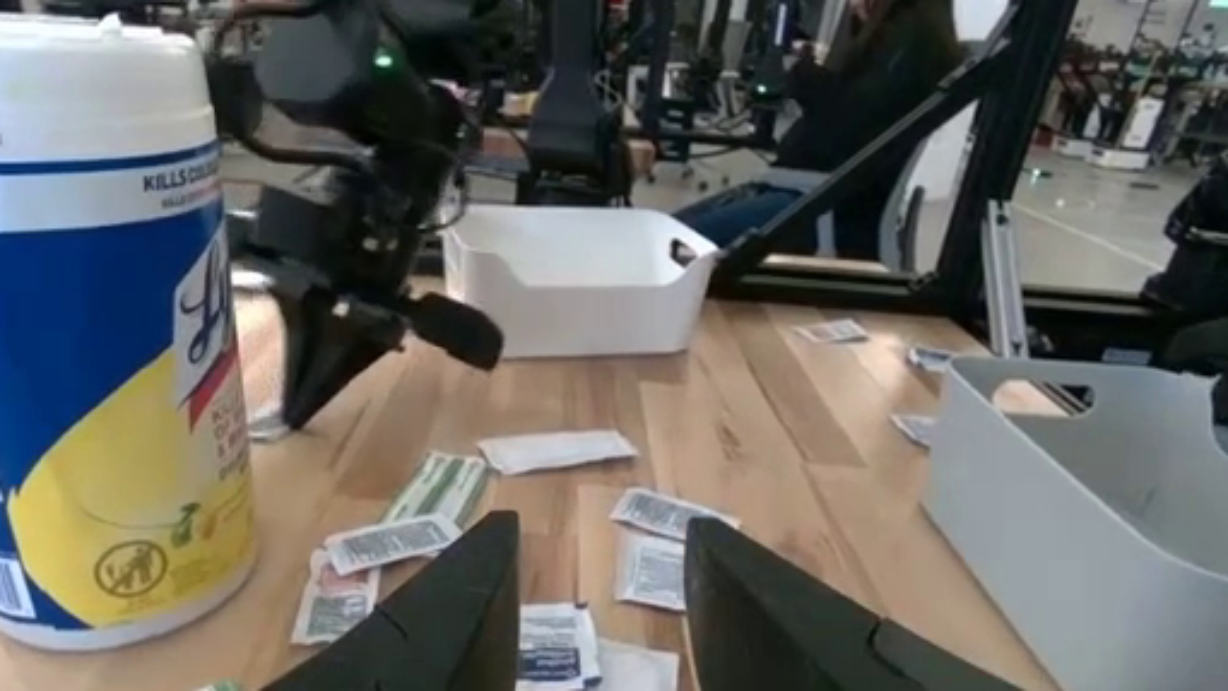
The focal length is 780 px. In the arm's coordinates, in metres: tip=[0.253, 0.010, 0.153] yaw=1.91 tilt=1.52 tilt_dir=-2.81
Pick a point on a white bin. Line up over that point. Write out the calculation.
White bin: at (1132, 545)
Spot straight below the gripper: below the picture
Offset right in the picture ≈ 0.200 m
Offset up in the picture ≈ 0.139 m
Picture right, in the arm's axes = (cos(yaw), sin(yaw)) = (cos(1.91), sin(1.91)) = (-0.333, 0.943)
Picture up, in the arm's axes = (-sin(yaw), cos(yaw)) = (-0.943, -0.333)
Move = offset right × picture right + offset up × picture up = 0.200 × (-0.333, 0.943) + 0.139 × (-0.943, -0.333) = (-0.198, 0.142) m
Goal = tip + move = (0.253, 0.010) + (-0.198, 0.142) = (0.055, 0.152) m
Distance to move = √((-0.198)² + 0.142²) = 0.244 m
Lined up to begin with (within 0.02 m)? 0.244 ≥ 0.02, so no
